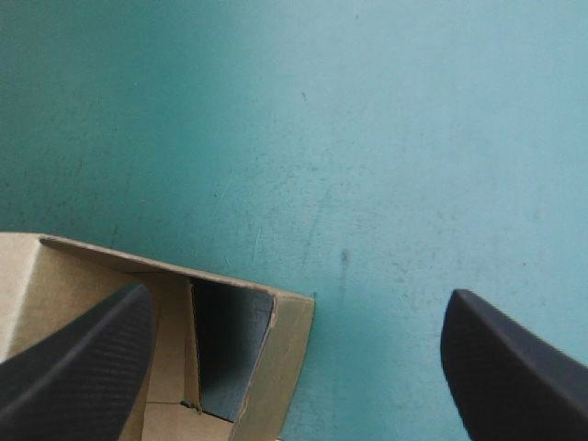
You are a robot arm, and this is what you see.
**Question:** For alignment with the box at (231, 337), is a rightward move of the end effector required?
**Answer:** Nope

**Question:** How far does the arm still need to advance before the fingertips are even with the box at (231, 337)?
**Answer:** That'd be 19 cm.

